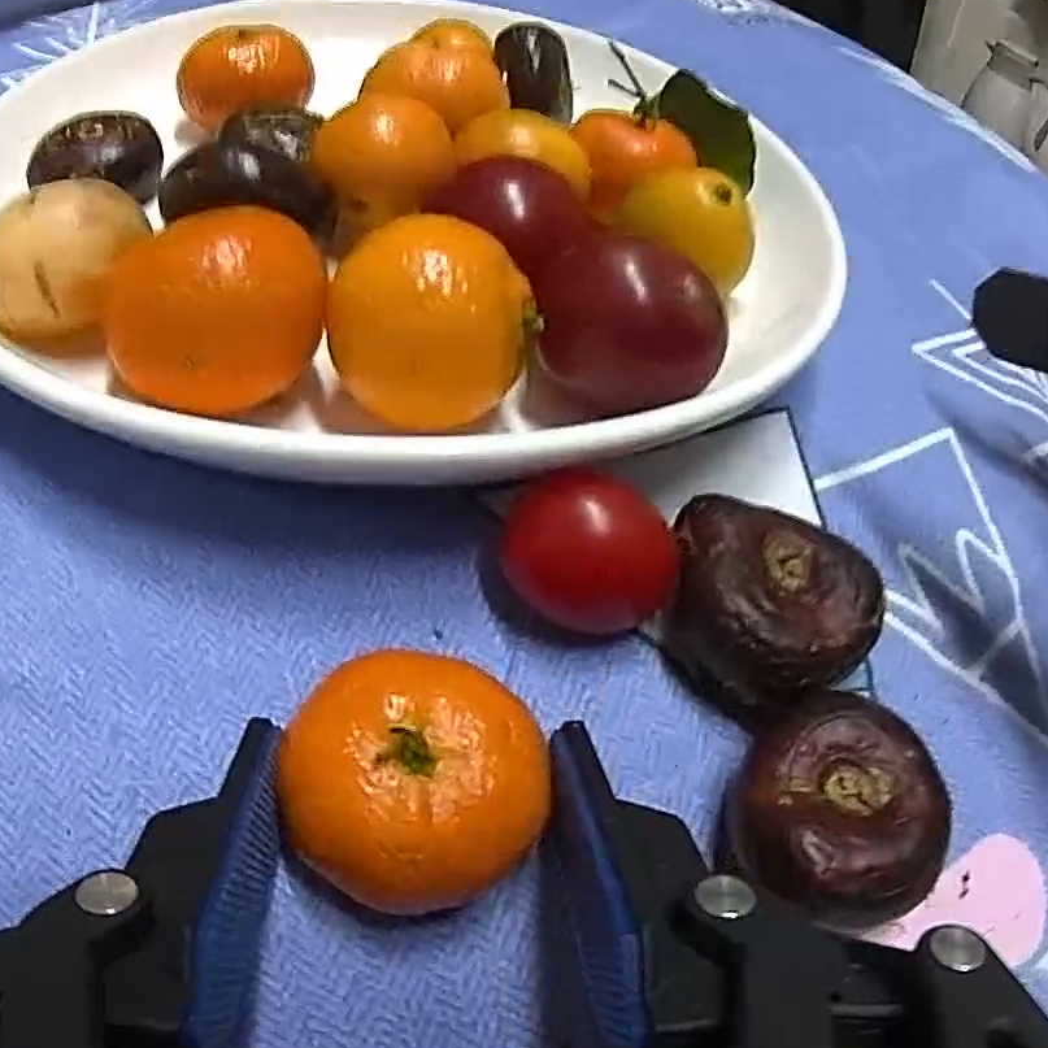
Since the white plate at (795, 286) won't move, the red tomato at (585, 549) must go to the right in the image to meet it.
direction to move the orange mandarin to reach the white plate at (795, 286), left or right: right
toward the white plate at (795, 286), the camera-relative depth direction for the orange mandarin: farther
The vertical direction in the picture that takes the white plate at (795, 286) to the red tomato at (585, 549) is down.
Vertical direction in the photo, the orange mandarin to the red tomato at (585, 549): up.
